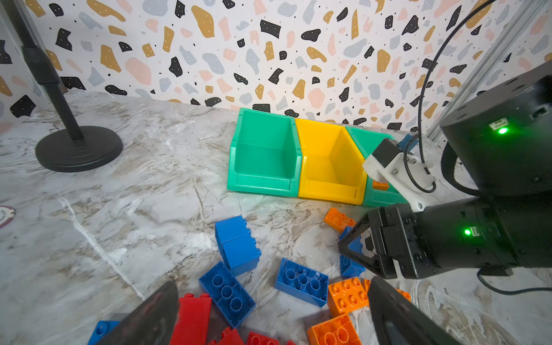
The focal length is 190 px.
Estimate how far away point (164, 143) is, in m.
0.39
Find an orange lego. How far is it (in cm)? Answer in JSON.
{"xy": [348, 297], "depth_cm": 23.7}
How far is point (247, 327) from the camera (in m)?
0.21
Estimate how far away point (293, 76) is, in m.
0.57
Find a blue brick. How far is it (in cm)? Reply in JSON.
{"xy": [104, 326], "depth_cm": 17.4}
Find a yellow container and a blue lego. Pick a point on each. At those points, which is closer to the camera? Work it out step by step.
Yellow container: at (334, 145), depth ~ 46.3 cm
Blue lego: at (300, 281), depth ~ 24.8 cm
Compare the depths: 24.8 < 46.3
Closer to the camera: blue lego
